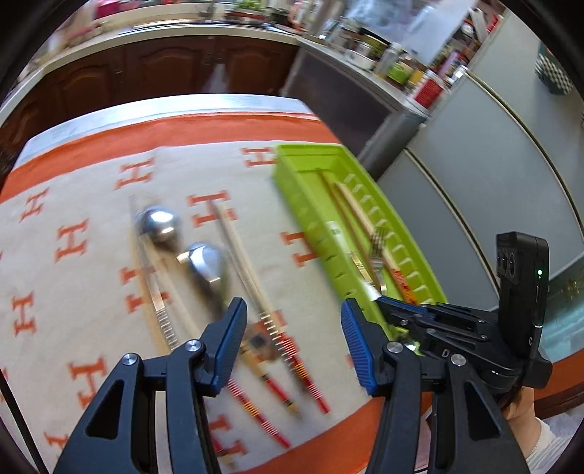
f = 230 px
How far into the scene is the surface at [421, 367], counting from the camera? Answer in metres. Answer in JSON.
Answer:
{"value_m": 0.066}
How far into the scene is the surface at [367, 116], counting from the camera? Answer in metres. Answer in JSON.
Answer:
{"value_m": 0.613}
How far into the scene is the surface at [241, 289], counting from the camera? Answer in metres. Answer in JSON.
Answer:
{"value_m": 0.201}
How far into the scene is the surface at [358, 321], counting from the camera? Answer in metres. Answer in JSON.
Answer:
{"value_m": 0.095}
